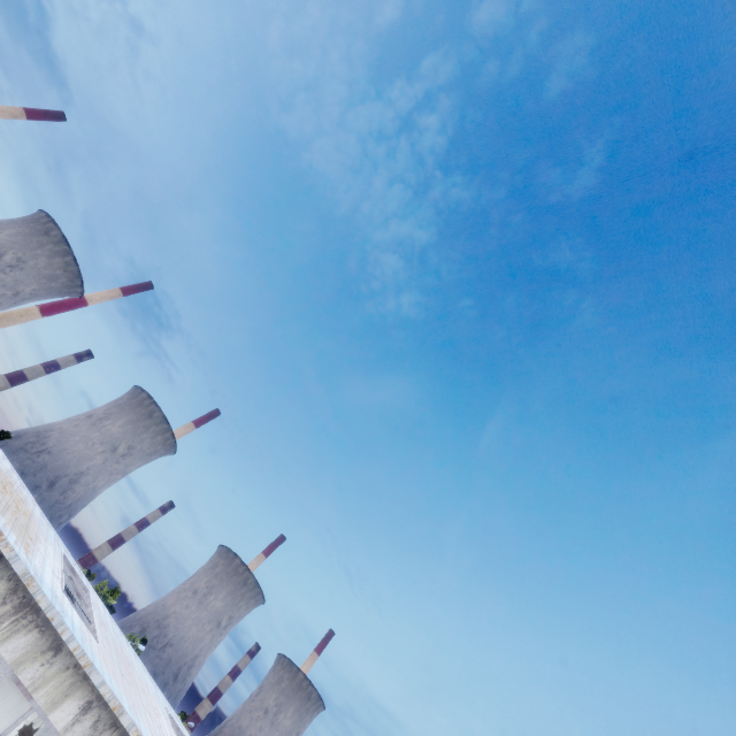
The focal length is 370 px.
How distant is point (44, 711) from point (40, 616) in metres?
2.12

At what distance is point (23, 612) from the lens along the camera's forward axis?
877 centimetres

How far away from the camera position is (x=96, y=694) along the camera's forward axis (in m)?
9.42

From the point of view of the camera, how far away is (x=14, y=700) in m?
19.1

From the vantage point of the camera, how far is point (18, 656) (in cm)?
860

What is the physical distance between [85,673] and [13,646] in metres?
1.84

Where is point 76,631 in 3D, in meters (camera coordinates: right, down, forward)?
(-7.48, 6.77, 9.45)

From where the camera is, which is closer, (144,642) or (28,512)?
(28,512)

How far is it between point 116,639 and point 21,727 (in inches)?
505

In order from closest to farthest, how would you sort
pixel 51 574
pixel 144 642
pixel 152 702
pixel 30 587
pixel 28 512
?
pixel 30 587, pixel 51 574, pixel 28 512, pixel 152 702, pixel 144 642

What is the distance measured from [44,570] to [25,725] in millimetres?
18499

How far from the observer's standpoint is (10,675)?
8.50 m

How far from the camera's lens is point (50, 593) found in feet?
30.2

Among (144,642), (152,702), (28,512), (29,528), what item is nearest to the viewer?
(29,528)

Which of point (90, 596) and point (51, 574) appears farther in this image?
point (90, 596)

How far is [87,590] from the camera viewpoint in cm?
1423

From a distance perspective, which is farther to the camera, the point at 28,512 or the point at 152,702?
the point at 152,702

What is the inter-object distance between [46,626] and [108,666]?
269 centimetres

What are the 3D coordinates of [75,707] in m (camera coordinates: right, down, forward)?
(-7.24, 8.41, 9.11)

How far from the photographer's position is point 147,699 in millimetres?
12961

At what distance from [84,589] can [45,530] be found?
2819mm

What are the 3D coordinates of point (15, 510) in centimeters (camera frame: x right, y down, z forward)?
(-1049, 423, 1095)

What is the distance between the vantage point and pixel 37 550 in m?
10.6
